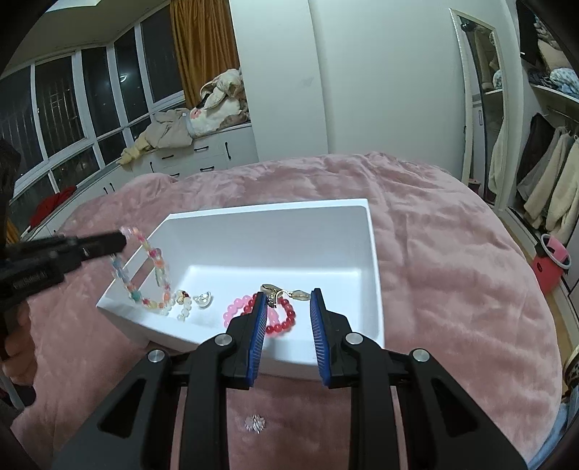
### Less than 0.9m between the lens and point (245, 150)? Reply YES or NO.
NO

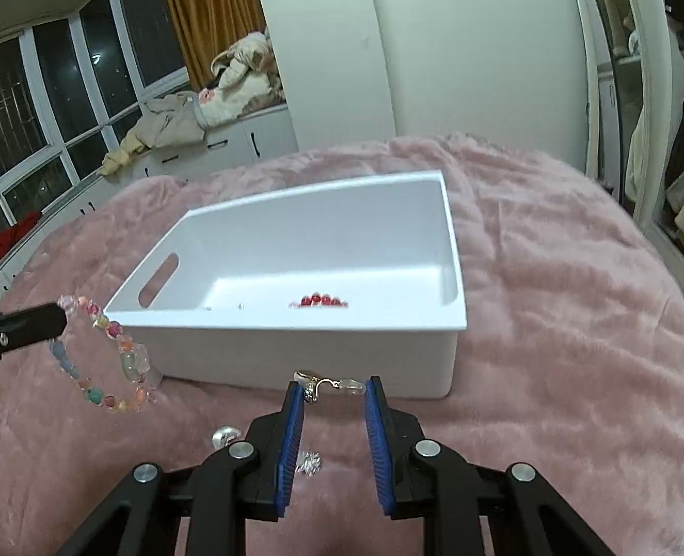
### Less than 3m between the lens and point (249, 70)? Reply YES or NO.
YES

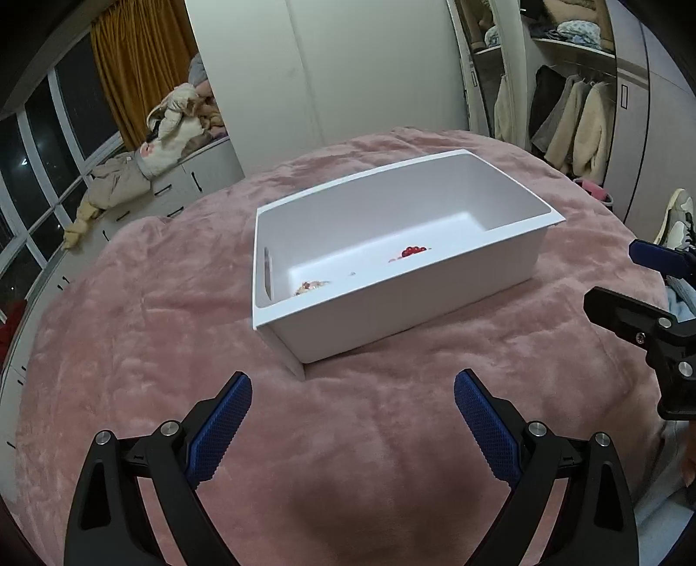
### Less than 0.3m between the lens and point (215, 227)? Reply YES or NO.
NO

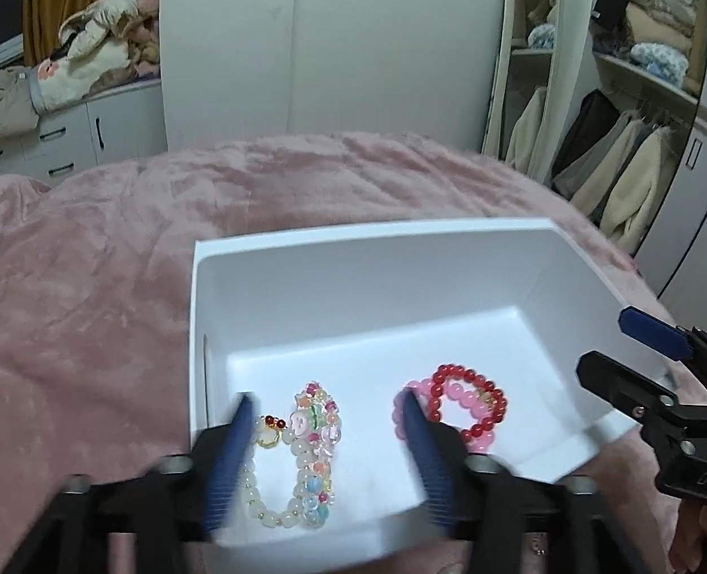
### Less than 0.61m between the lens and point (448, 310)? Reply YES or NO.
YES

